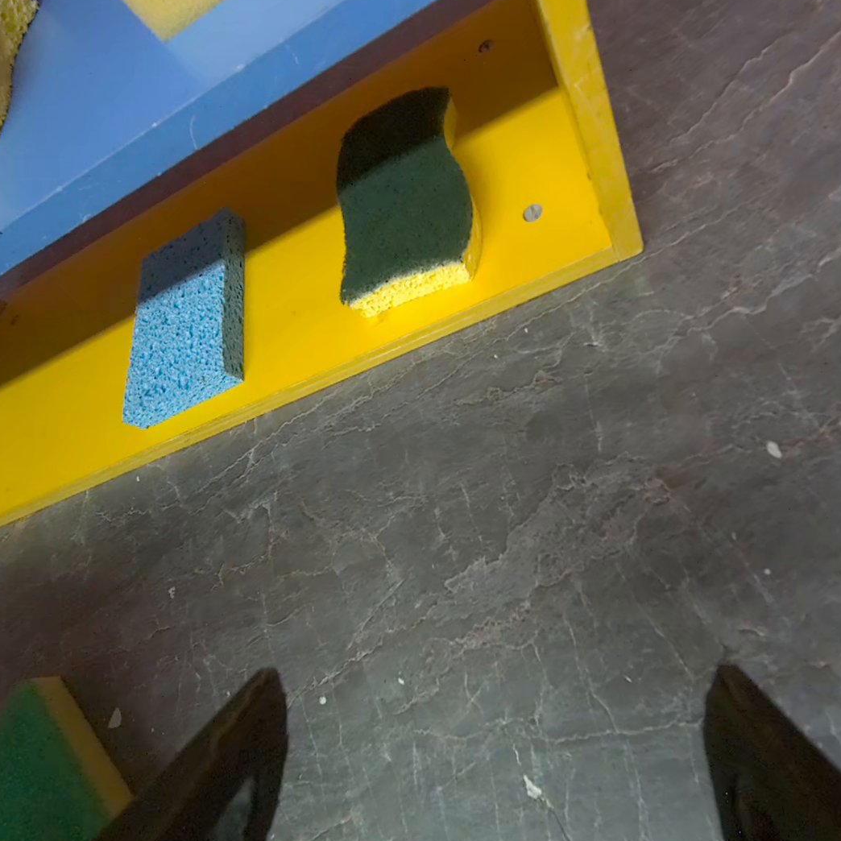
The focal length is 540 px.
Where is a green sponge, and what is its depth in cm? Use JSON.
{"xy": [408, 207], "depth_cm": 26.0}
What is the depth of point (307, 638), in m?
0.243
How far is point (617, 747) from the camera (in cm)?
18.2
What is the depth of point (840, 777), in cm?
6.9
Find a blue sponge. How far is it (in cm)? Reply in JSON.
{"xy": [187, 337], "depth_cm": 31.3}
